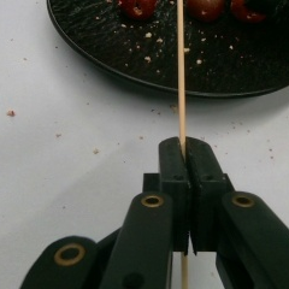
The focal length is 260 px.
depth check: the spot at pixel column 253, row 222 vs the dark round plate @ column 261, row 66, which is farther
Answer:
The dark round plate @ column 261, row 66, I'd say.
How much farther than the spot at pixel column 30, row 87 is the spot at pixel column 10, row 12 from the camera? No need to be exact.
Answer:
Depth difference is 39 mm.
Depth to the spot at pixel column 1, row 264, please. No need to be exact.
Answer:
Maybe 113 mm.
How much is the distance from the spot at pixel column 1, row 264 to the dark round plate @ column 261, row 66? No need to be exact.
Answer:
Looks like 185 mm.
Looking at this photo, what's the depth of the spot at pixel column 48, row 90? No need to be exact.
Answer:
It's roughly 167 mm from the lens.
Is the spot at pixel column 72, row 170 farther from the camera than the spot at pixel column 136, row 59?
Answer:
no
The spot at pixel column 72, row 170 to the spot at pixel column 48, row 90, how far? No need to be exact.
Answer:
60 mm
